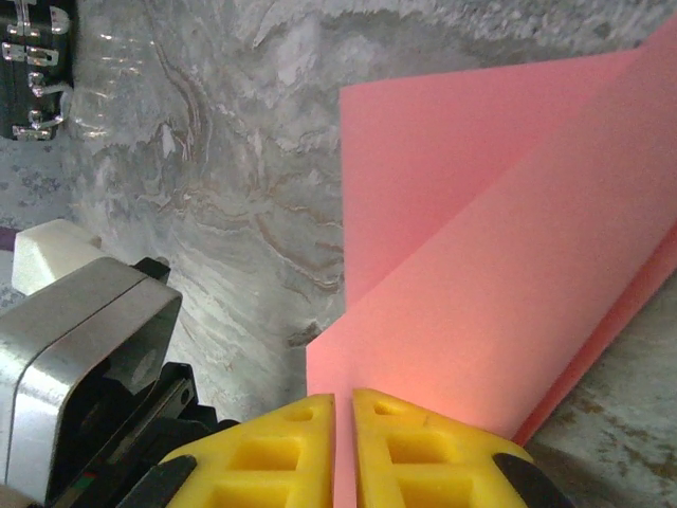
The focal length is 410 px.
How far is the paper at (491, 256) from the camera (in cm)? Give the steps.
Actual size ≈ 4.0 cm
Edges: (438, 197), (577, 352)
Size in pixels = √((577 - 438)² + (352 - 197)²) = 208 px
Depth = focal length × actual size / size in pixels = 410 × 4.0 / 208 = 7.9 cm
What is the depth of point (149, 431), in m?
0.139
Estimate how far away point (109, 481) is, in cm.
11.9
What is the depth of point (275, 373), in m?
0.169
